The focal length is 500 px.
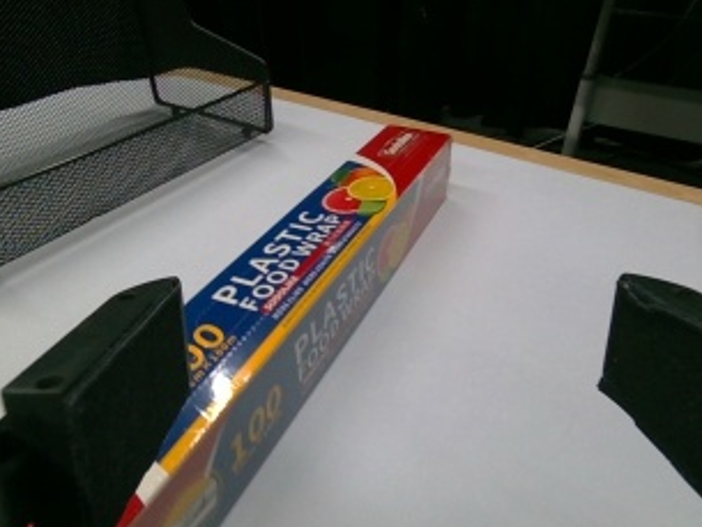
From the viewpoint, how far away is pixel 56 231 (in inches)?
13.72

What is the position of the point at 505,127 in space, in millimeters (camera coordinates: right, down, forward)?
(658, -579, 2130)

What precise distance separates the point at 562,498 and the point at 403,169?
0.206 meters

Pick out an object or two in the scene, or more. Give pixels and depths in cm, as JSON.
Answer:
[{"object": "box", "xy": [325, 263], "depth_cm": 24.6}]

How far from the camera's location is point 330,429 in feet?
0.774

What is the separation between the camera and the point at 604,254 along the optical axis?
0.346 metres

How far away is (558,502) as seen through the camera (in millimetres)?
208

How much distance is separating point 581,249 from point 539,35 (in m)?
1.842

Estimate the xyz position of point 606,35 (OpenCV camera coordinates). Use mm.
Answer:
(776, -692, 1507)

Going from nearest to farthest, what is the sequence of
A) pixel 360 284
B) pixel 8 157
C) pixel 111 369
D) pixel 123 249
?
pixel 111 369 → pixel 360 284 → pixel 123 249 → pixel 8 157

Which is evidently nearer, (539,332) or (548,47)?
(539,332)

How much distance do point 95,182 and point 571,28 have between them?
1.954m

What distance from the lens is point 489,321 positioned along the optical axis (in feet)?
0.965

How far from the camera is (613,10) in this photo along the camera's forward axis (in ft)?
4.839

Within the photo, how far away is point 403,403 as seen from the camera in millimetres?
247

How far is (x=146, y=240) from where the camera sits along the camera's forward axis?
0.359 m

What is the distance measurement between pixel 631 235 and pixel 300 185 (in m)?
0.259

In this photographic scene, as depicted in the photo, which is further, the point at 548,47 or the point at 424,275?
the point at 548,47
